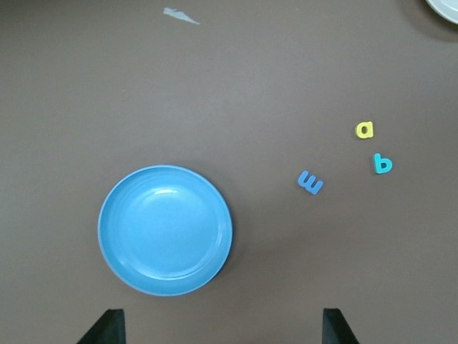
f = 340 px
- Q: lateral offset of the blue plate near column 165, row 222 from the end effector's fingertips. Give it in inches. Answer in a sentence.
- The sideways correction needed to align the end effector with the blue plate near column 165, row 222 is 4.4 in left.
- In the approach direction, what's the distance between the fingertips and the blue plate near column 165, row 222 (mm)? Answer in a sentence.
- Along where the gripper points, the separation between its tips and the blue plate near column 165, row 222 is 346 mm.
